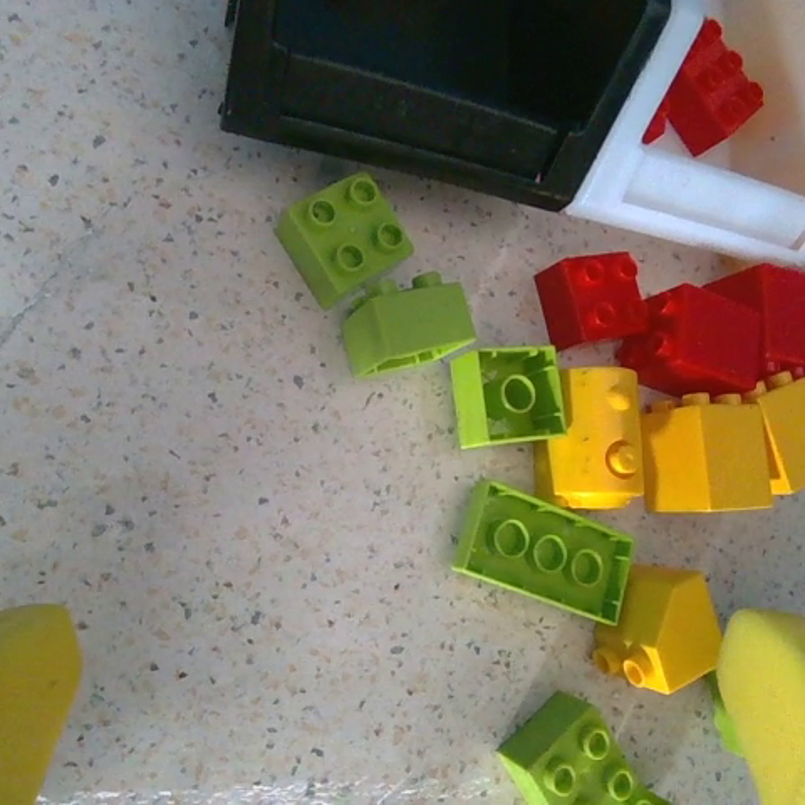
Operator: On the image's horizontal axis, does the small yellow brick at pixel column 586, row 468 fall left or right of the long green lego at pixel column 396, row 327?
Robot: right
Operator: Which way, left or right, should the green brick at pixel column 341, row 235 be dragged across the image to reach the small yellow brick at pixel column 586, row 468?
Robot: right
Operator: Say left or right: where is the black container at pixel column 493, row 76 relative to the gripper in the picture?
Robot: right
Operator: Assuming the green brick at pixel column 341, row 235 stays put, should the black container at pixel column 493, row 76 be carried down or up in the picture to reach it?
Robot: down
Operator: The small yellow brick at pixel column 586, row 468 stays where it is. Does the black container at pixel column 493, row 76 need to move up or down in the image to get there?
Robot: down
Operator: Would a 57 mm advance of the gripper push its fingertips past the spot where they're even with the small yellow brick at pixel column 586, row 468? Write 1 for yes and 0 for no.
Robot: 0
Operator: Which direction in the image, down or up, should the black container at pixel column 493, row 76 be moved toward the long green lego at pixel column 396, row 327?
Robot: down
